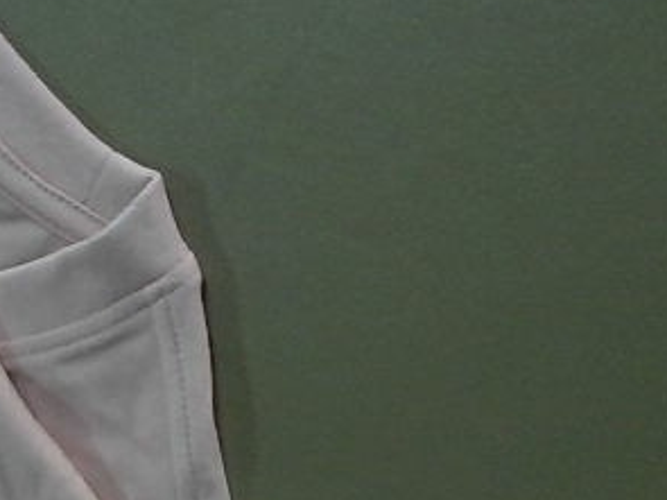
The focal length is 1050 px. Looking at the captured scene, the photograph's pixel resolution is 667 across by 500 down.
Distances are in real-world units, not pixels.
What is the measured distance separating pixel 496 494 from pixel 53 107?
0.13 metres

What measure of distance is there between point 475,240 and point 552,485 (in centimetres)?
5.5

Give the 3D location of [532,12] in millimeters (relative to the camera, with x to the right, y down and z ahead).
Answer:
(41, -49, 222)

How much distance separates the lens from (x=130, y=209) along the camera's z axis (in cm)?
22.8

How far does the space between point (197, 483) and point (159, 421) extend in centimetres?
1.6

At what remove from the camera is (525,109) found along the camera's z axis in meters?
0.22

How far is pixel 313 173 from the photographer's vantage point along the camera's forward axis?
228 millimetres

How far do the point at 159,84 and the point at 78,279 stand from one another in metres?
0.05

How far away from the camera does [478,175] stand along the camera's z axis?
226 millimetres

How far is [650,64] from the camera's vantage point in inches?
8.72

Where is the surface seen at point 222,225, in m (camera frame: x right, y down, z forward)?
(-0.025, -0.006, 0.231)

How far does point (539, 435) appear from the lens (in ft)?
0.75

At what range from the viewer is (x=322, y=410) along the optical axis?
23.3cm

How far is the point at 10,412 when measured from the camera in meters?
0.23

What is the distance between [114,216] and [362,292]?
0.190ft

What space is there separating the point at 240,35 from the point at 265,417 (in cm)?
8.5

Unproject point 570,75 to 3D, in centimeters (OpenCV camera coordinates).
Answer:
(4.8, -3.6, 22.3)

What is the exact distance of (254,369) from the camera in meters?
0.23
